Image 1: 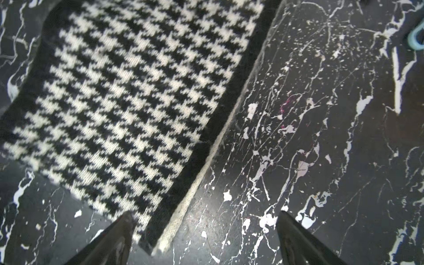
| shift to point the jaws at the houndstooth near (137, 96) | 7.9 cm left / 4.8 cm up |
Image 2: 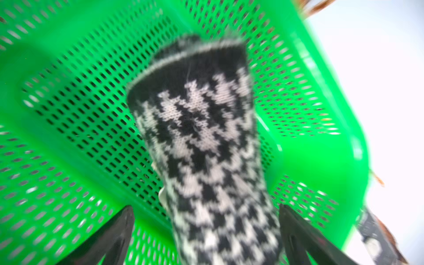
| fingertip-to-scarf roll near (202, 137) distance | 4.7 cm |
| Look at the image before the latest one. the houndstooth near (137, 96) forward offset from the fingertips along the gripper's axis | 10.6 cm |
